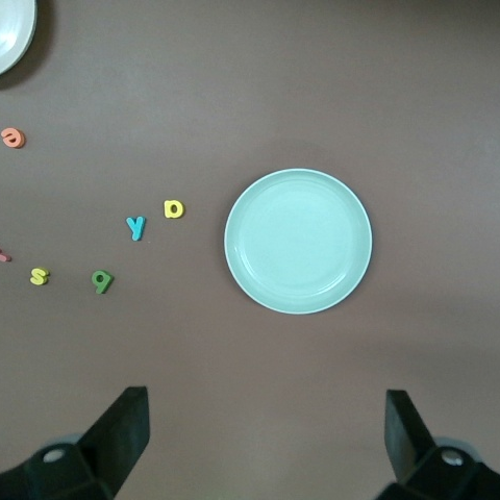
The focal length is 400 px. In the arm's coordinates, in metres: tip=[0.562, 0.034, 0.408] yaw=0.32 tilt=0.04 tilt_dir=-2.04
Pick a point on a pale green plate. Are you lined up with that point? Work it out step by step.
Pale green plate: pixel (297, 241)
Spot straight below the gripper: (294, 252)
Error right in the picture ≈ 0.004 m
Error up in the picture ≈ 0.016 m
Picture right, in the arm's axes = (cos(yaw), sin(yaw)) = (cos(0.32), sin(0.32)) = (0.949, 0.315)
Picture up, in the arm's axes = (-sin(yaw), cos(yaw)) = (-0.315, 0.949)
Move = error right · picture right + error up · picture up = 0.004 · (0.949, 0.315) + 0.016 · (-0.315, 0.949) = (-0.001, 0.016) m
Goal = tip + move = (0.562, 0.034) + (-0.001, 0.016) = (0.561, 0.050) m
Length of the move = √((-0.001)² + 0.016²) = 0.016 m
Lined up (within 0.02 m)? 0.016 < 0.02, so yes
